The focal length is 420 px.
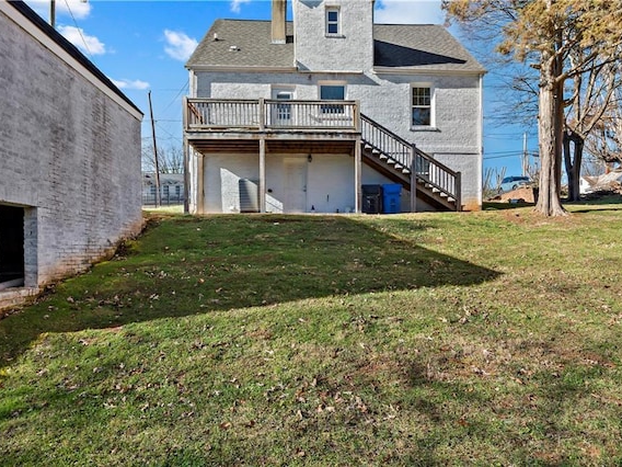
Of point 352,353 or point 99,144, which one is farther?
point 99,144

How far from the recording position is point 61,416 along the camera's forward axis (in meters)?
3.57

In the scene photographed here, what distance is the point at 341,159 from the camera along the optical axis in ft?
51.6

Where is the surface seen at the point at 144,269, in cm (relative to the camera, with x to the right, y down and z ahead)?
(-300, 64, 750)

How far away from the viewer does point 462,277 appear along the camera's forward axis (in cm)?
729

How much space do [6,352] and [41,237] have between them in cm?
216

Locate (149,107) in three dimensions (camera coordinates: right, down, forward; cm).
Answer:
(-1330, -1032, 3444)

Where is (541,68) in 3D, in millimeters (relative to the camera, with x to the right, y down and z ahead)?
(6375, -4565, 11826)

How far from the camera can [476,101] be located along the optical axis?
54.0ft

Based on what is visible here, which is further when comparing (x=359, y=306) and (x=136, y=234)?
(x=136, y=234)

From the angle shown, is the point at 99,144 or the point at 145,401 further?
the point at 99,144

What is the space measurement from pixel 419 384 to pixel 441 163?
12.5 m

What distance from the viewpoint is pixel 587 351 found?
4667 mm

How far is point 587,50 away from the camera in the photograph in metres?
13.1

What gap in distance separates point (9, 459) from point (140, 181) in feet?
27.3

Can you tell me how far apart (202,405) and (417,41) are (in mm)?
18018

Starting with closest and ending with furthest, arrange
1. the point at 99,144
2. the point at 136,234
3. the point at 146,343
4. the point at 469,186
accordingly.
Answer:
the point at 146,343 < the point at 99,144 < the point at 136,234 < the point at 469,186

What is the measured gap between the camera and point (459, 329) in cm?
519

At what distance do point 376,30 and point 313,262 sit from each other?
14512mm

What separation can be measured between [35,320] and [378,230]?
7655 mm

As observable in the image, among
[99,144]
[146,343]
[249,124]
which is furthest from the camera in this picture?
[249,124]

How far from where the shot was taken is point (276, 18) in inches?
681

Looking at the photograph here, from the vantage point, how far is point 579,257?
8213 mm
